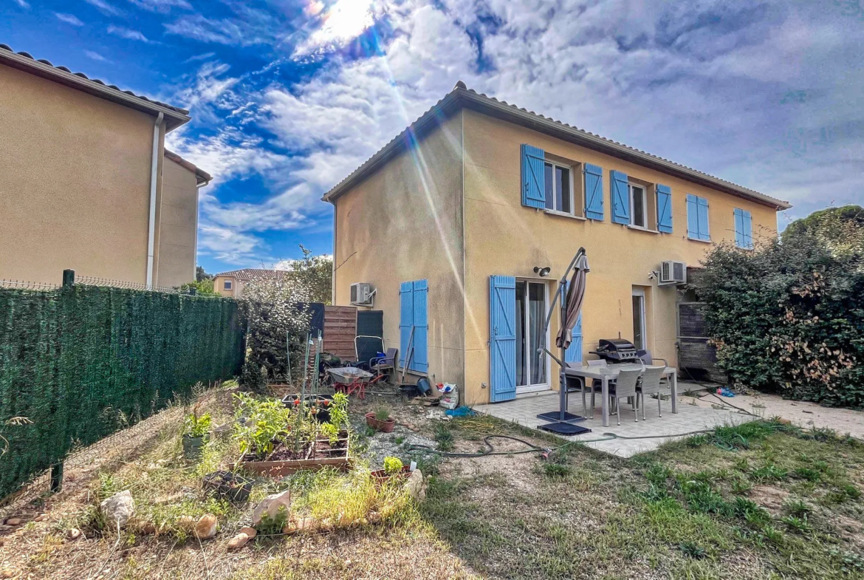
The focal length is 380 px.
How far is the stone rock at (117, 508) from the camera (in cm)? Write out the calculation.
Edges: (119, 492), (119, 527)
True span ≈ 24.1 cm
Span in pixels = 527 − 492 = 35 px
Depth = focal length × true span ÷ span in pixels = 380 × 24.1 ÷ 35 = 261.7 cm
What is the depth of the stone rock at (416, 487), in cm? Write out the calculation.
Edges: (411, 472), (423, 500)
True span ≈ 26.0 cm
Span in pixels = √((423 − 411)² + (500 − 472)²) = 30 px
Depth = focal length × true span ÷ span in pixels = 380 × 26.0 ÷ 30 = 329.3 cm
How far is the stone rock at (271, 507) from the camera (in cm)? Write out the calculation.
Edges: (252, 515), (290, 502)
True span ≈ 28.5 cm
Span in pixels = √((290 − 252)² + (515 − 502)²) = 40 px
Depth = focal length × true span ÷ span in pixels = 380 × 28.5 ÷ 40 = 270.8 cm
